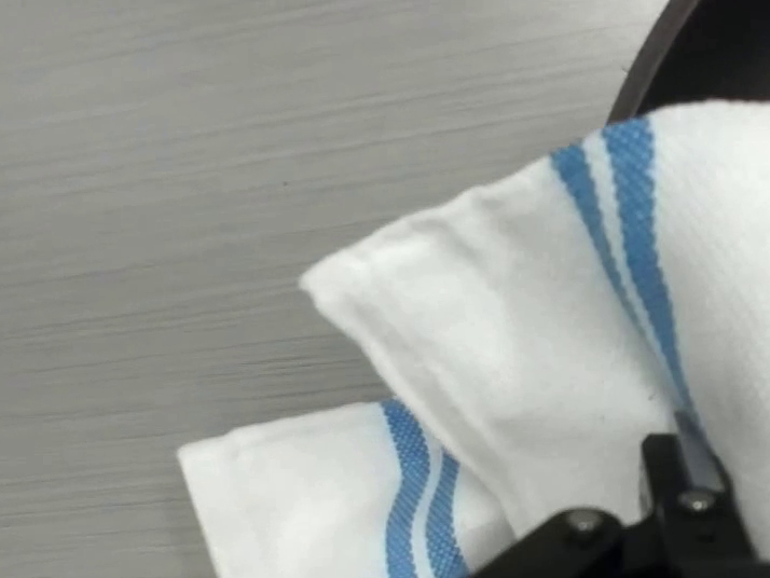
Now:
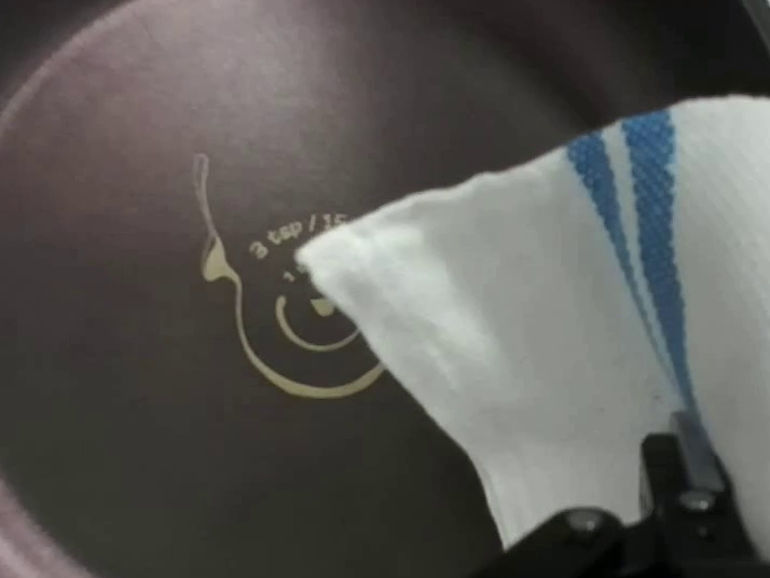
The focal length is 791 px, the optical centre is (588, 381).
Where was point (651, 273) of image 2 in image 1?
moved
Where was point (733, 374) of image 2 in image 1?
moved
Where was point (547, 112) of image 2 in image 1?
out of view
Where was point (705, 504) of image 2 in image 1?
on the gripper
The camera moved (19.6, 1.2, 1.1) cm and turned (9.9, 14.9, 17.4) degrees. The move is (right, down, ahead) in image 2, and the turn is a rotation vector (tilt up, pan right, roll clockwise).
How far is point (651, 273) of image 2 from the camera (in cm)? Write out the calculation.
In image 1: it moved, so can't triangulate
Estimated depth ≈ 14.8 cm
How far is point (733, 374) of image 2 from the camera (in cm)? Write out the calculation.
In image 1: it moved, so can't triangulate
Estimated depth ≈ 13.4 cm
